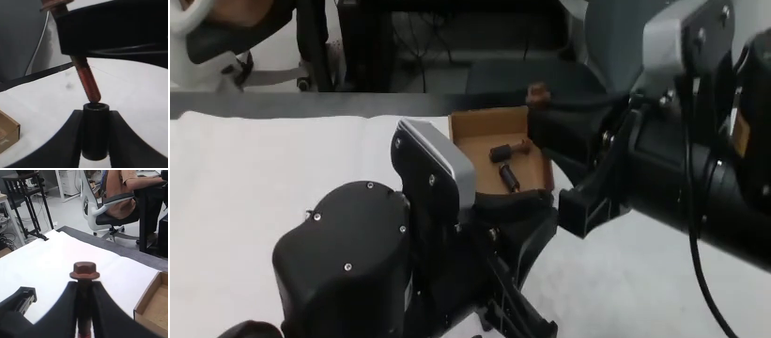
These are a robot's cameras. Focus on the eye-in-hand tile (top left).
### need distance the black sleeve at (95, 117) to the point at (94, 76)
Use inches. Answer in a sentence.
Measured in 3D, the distance from the black sleeve at (95, 117) to the point at (94, 76) is 23.5 in.

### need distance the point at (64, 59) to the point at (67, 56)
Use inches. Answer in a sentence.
Measured in 3D, the distance from the point at (64, 59) to the point at (67, 56) is 1.3 in.

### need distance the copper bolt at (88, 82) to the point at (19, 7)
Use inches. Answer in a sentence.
Measured in 3D, the distance from the copper bolt at (88, 82) to the point at (19, 7) is 35.3 in.

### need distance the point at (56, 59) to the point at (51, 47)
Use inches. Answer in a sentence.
Measured in 3D, the distance from the point at (56, 59) to the point at (51, 47) is 2.7 in.

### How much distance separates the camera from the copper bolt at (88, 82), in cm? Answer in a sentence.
In camera coordinates, the copper bolt at (88, 82) has a depth of 11.1 cm.

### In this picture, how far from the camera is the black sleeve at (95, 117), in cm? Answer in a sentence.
Seen from the camera, the black sleeve at (95, 117) lies at a depth of 10.4 cm.

